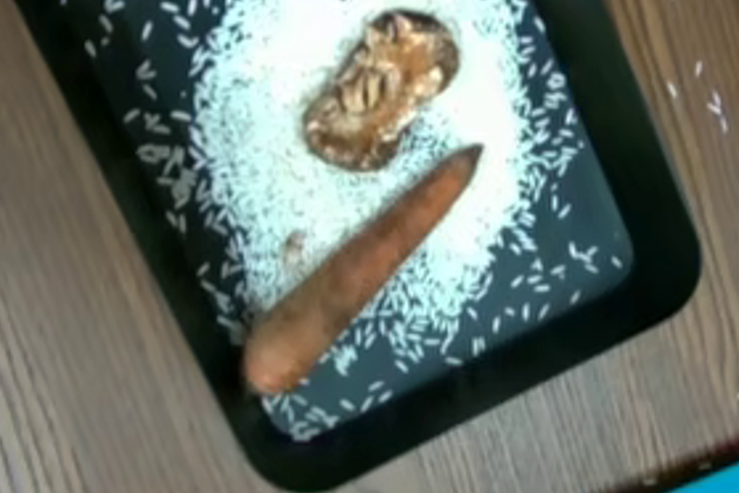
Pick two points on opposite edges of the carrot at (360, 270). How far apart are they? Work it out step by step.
Actual size ≈ 12.5 cm
Edge pixels: (248, 383), (480, 151)
Size in pixels = √((480 - 248)² + (383 - 151)²) = 328 px
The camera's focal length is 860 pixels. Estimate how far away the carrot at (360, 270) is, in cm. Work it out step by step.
Depth = focal length × actual size / size in pixels = 860 × 12.5 / 328 = 32.8 cm
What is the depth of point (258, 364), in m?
0.311
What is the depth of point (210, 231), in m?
0.328
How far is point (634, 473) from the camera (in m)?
0.376
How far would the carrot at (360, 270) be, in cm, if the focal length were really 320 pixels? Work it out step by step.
Depth = focal length × actual size / size in pixels = 320 × 12.5 / 328 = 12.2 cm
